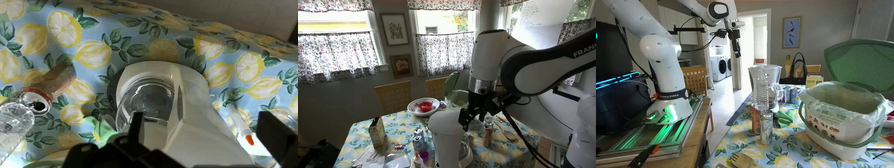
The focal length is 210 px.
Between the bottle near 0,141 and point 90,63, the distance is 25.9 cm.
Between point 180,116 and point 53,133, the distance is 48.9 cm.
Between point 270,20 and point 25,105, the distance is 130.7 cm.
